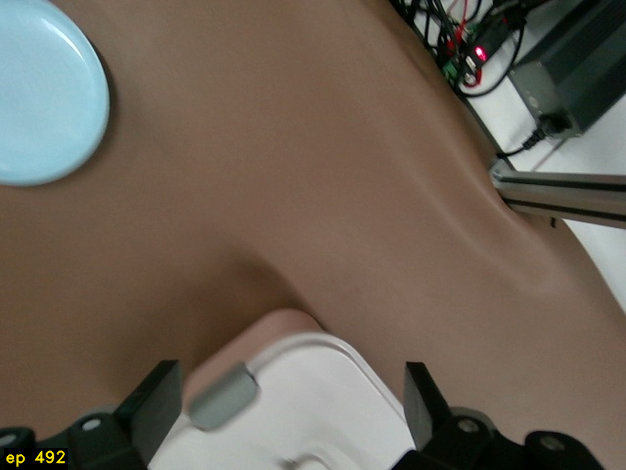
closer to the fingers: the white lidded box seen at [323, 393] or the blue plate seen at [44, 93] The white lidded box.
